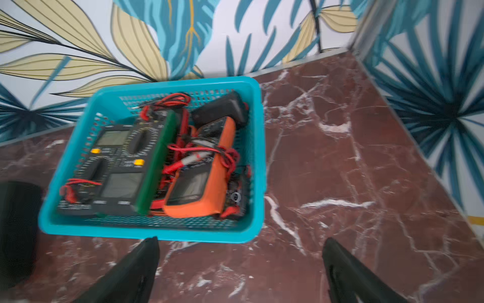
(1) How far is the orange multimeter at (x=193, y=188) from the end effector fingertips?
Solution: Approx. 14cm.
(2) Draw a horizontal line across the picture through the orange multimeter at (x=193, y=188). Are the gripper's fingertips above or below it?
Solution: Below.
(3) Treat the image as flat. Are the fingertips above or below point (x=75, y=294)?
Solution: Above.
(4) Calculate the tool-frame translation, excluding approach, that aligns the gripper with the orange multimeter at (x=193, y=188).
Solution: Left: 6cm, down: 6cm.
